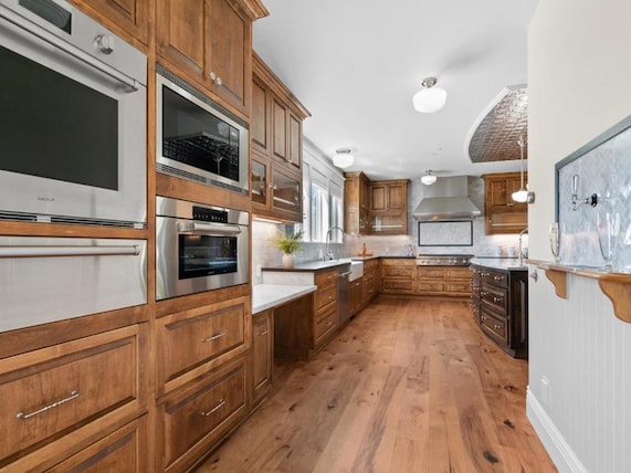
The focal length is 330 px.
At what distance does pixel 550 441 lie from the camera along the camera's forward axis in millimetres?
1784

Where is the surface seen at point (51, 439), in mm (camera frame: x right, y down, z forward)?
(-789, 606, 977)

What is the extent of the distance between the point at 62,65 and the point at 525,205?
7774mm

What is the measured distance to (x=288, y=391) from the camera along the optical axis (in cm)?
257

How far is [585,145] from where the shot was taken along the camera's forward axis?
146cm

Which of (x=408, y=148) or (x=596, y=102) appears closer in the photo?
(x=596, y=102)

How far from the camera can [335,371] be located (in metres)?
2.98

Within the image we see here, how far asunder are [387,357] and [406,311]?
8.29ft

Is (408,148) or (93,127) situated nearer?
(93,127)

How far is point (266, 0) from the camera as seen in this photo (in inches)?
78.9

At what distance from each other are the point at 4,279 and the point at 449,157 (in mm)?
5899

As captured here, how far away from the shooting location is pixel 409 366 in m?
3.13

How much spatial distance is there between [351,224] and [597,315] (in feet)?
17.9

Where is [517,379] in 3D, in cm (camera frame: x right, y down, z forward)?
(171, 121, 284)

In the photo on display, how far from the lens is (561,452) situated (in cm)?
165

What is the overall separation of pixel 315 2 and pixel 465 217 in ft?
20.2

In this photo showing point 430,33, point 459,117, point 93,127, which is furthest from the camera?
point 459,117

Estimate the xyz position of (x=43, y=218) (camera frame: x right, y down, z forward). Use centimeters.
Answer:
(-79, -5, 95)

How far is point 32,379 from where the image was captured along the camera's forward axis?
3.08 ft

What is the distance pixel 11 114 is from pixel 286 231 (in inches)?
131

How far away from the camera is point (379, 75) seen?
2878 millimetres

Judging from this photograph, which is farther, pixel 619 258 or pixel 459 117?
pixel 459 117

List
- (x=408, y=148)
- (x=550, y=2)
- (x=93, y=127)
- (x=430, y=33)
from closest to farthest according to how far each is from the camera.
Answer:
(x=93, y=127)
(x=550, y=2)
(x=430, y=33)
(x=408, y=148)
